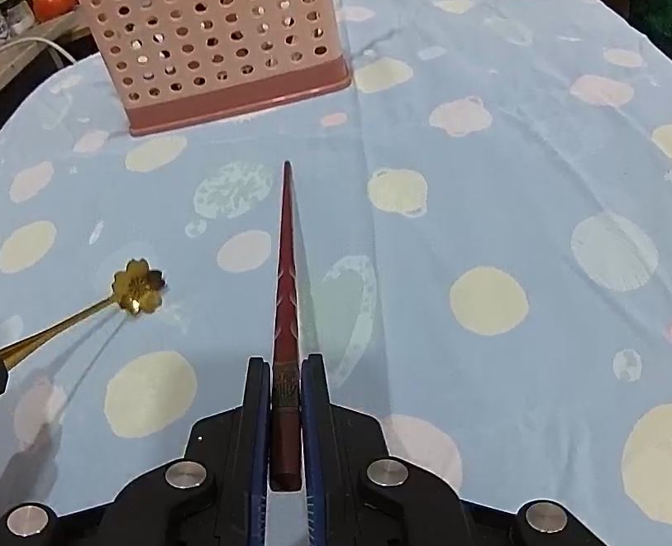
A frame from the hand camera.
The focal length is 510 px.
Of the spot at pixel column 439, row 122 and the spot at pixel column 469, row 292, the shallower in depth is the spot at pixel column 469, row 292.
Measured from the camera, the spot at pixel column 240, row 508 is 73 mm away.
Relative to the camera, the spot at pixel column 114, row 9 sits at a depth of 310 mm.
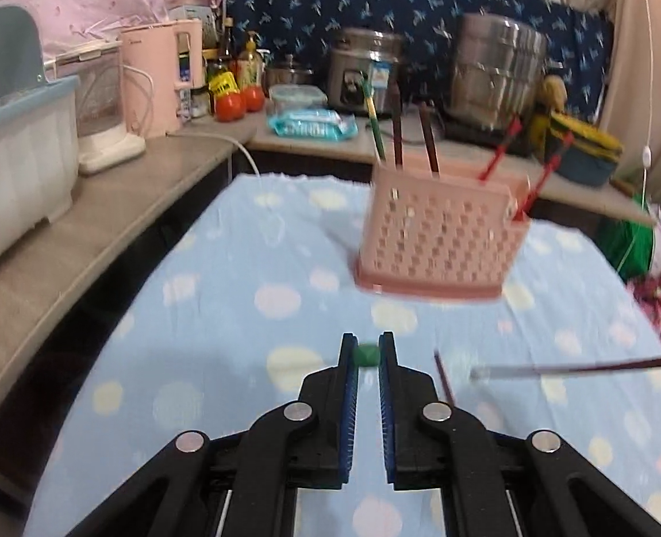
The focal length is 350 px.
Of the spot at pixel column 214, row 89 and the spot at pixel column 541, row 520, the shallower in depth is the spot at pixel column 541, row 520.
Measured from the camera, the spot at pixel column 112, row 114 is 522 mm away.
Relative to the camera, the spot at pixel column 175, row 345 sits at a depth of 305 mm.
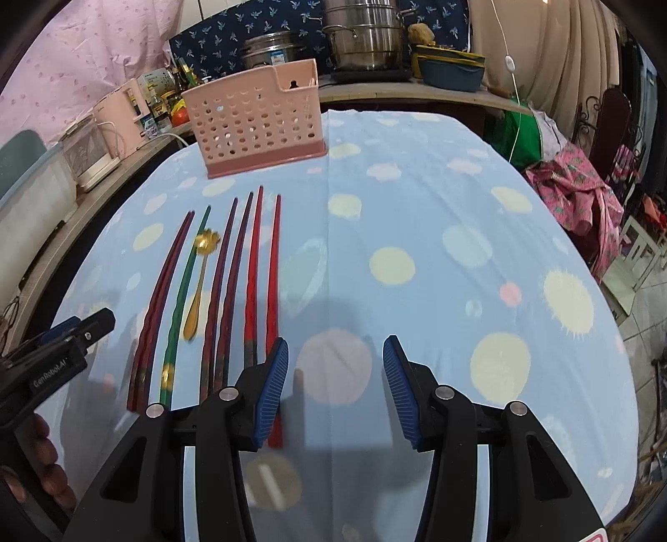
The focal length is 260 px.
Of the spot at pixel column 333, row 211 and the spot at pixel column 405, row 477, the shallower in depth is the spot at pixel column 405, row 477.
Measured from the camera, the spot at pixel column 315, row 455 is 115 mm away.
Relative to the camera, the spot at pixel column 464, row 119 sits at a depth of 638 mm.
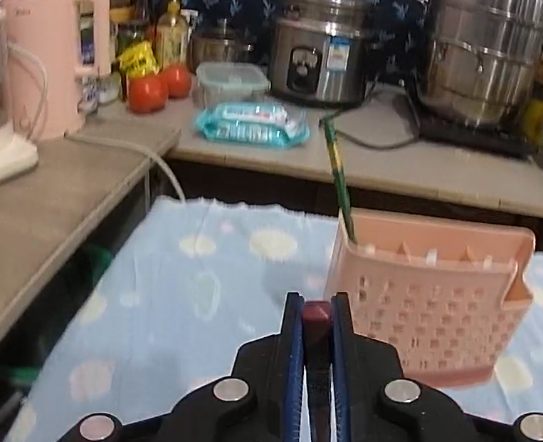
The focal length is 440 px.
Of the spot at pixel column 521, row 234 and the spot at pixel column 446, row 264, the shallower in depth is the spot at pixel column 446, row 264.
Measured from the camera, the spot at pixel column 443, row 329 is 338 mm away.
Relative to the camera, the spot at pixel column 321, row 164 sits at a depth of 726 mm.
